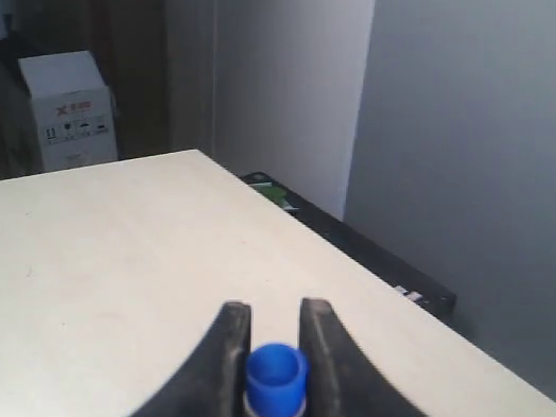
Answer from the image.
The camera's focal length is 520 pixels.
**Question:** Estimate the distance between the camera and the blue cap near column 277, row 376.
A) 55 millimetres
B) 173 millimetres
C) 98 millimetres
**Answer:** C)

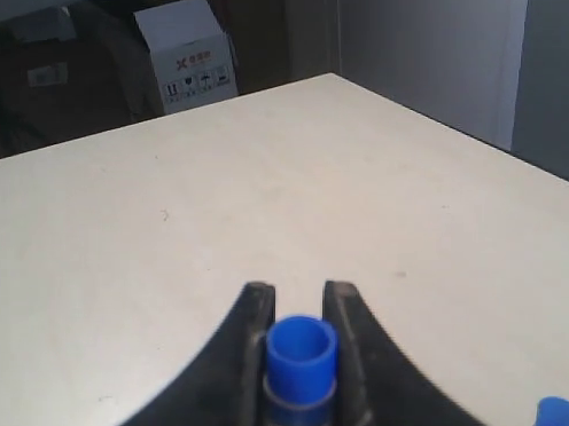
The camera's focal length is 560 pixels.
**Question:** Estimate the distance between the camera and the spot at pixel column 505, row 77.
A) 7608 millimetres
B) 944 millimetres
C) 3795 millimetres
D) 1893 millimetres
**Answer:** B)

